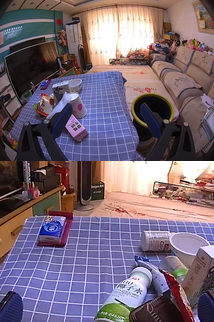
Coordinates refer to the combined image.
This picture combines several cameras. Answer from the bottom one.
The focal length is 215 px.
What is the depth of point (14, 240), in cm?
163.5
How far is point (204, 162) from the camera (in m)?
2.579
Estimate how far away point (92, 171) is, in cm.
269.4
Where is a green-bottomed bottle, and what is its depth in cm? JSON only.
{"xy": [120, 309], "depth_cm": 27.2}
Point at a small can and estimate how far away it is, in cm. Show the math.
Location: (155, 241)
Edges: (140, 240), (169, 242)
Size in pixels = √((169 − 140)² + (242 − 240)²) = 29 px
Real size ≈ 6.7 cm
Distance = focal length × real size / size in pixels = 215 × 6.7 / 29 = 49.7 cm
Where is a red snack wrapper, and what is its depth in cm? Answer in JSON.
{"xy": [180, 306], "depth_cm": 23.8}
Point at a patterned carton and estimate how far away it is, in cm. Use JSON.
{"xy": [211, 272], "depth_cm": 28.5}
